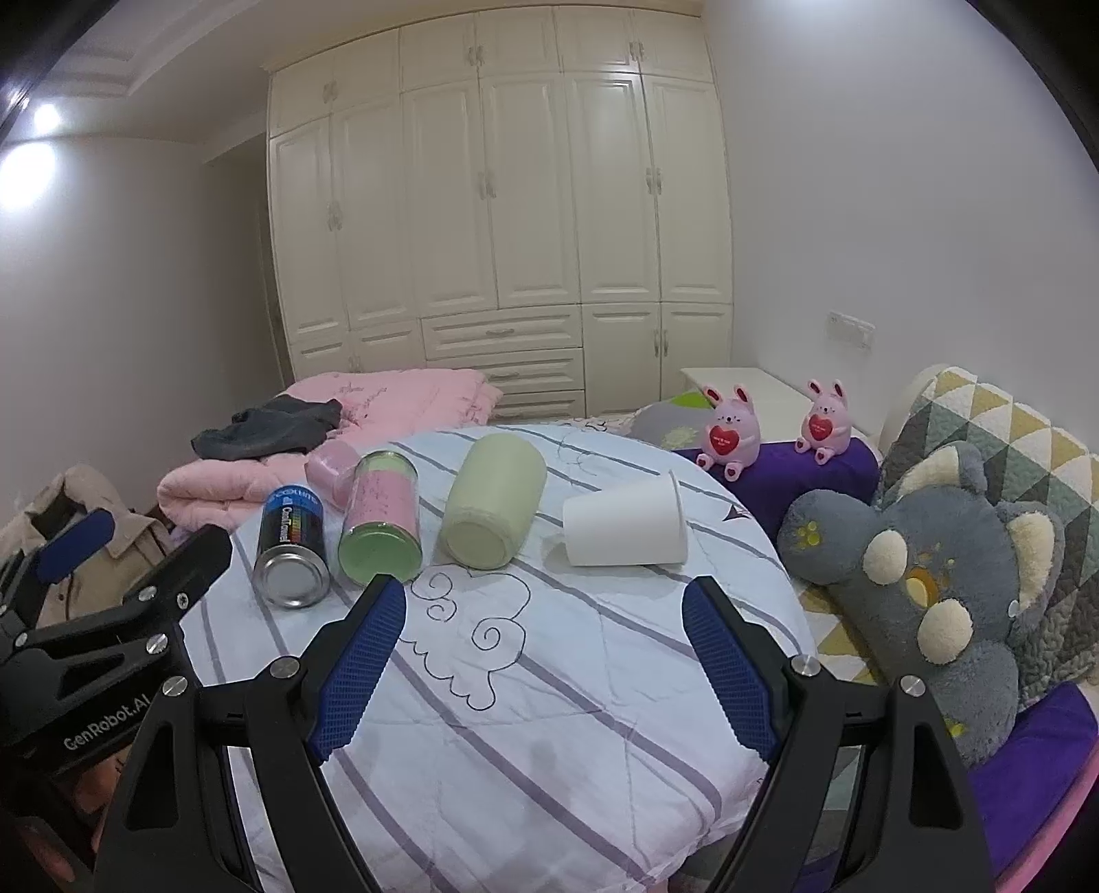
**If the grey plush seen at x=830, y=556 and the cup swapped places, on which side of the grey plush would the cup then be in the image, right or left?**
right

**Relative to the grey plush, is steering to the left a move toward or away from it?**
away from

**Using a camera frame where z increases straight out from the lens, is the z value of the grey plush larger than that of the cup?**
yes

